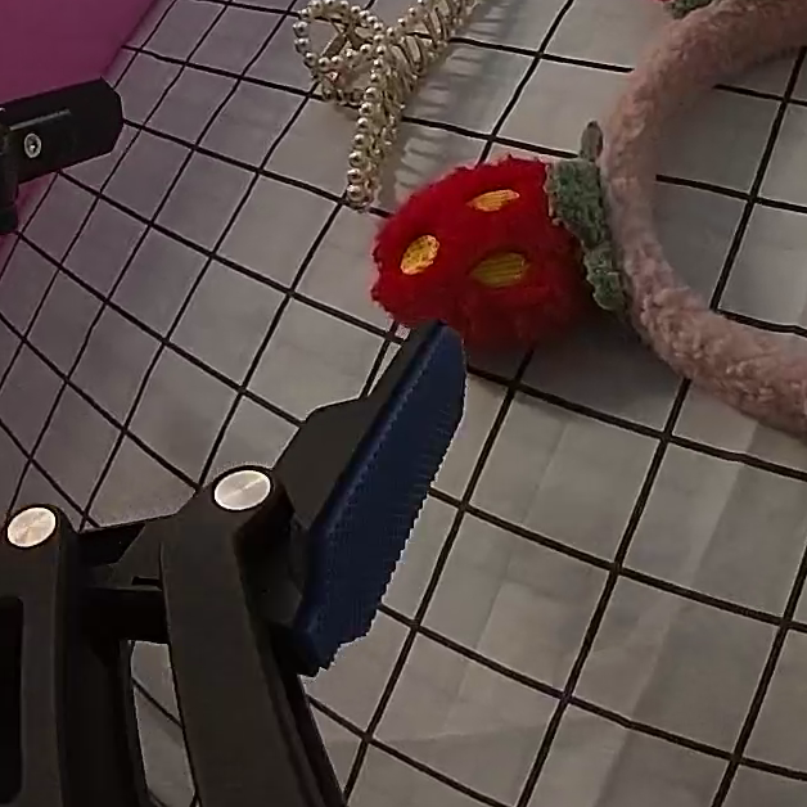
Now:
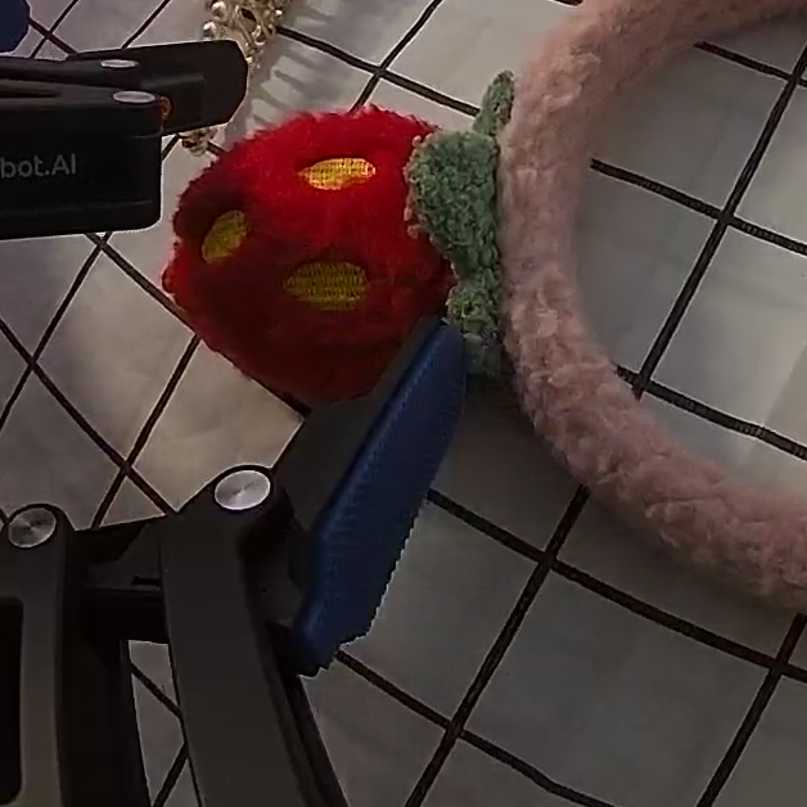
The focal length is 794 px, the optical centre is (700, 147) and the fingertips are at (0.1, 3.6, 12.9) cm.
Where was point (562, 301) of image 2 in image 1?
[655, 254]
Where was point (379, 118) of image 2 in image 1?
[514, 162]
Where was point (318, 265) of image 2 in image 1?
[492, 258]
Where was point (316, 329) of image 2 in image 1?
[496, 299]
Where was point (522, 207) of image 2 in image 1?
[620, 202]
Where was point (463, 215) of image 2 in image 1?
[585, 209]
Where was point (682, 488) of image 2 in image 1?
[748, 353]
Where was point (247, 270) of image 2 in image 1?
[444, 270]
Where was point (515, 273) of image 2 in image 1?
[623, 241]
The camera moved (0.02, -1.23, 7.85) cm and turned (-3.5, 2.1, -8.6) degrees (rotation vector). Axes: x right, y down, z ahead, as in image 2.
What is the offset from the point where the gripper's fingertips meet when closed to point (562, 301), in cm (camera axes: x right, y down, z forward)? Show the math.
Match in image 1: (655, 254)
Lens distortion: small
Corrected for the turn = (655, 254) rotated by (3.5, -2.1, 8.6) degrees = (614, 195)
Shift in y = 195 - 301 = -106 px
Pixels from centre = 195 - 147 = 48 px
Depth = (focal length * move down - pixels from centre * move ahead) / shift = (794 * (-1.23) - 48 * 7.85) / (-106) = (-976.62 - 376.8) / (-106) = -1353.42 / (-106) = 12.8 cm
Right of the camera = (x - centre x) * depth / focal length = (562 - 700) * 12.8 / 794 = -2.2 cm
Down from the camera = (y - centre y) * depth / focal length = (301 - 147) * 12.8 / 794 = 2.5 cm
From the fingertips = (right, down, depth) - fingertips = (-2.2, 2.5, 12.8) - (0.1, 3.6, 12.9) = (-2.3, -1.1, -0.1) cm
Would the fingertips close on that exact spot? maybe
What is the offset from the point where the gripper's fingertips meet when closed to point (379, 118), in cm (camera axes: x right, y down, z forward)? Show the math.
Match in image 1: (514, 162)
Lens distortion: too large to triangulate
Depth by eye ~ 13.8 cm
Right of the camera ~ -5.9 cm
Down from the camera ~ -0.5 cm
From the fingertips = (right, down, depth) - fingertips = (-5.9, -0.5, 13.8) - (0.1, 3.6, 12.9) = (-6.0, -4.1, 0.9) cm
Would the fingertips close on that exact spot? no
